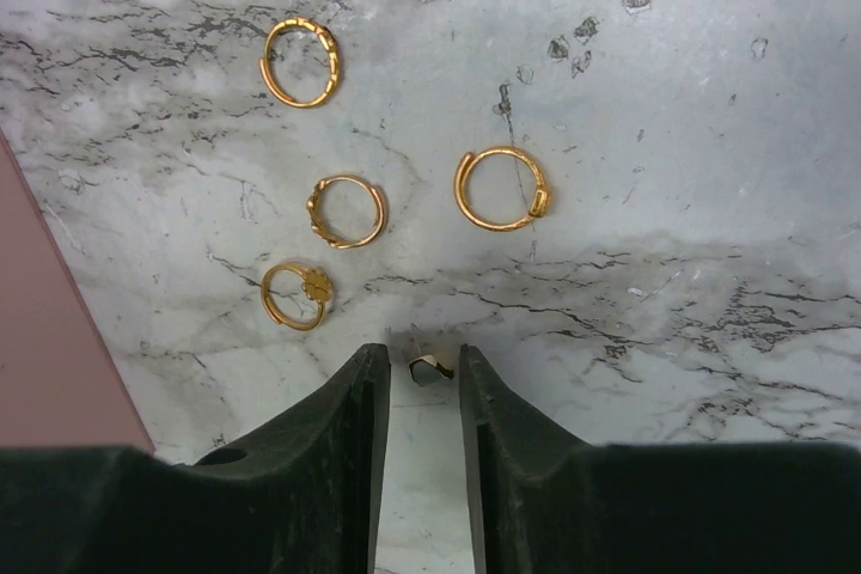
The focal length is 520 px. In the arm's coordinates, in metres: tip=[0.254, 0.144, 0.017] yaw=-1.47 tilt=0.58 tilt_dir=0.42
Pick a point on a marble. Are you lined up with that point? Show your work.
Marble: at (710, 307)
Where the gripper would land: (425, 349)
Gap right in the picture: about 0.076 m
Gap up in the picture: about 0.017 m
Picture right, in the arm's axes = (cos(yaw), sin(yaw)) = (cos(-1.47), sin(-1.47)) = (0.101, -0.995)
Picture up, in the arm's axes = (-sin(yaw), cos(yaw)) = (0.995, 0.101)
Move = gap right * picture right + gap up * picture up = 0.076 * (0.101, -0.995) + 0.017 * (0.995, 0.101) = (0.025, -0.074) m
New position = tip + move = (0.254, 0.144) + (0.025, -0.074) = (0.279, 0.070) m
Length of the move = sqrt(0.025^2 + (-0.074)^2) = 0.078 m
Lined up (within 0.02 m)? 0.078 >= 0.02, so no
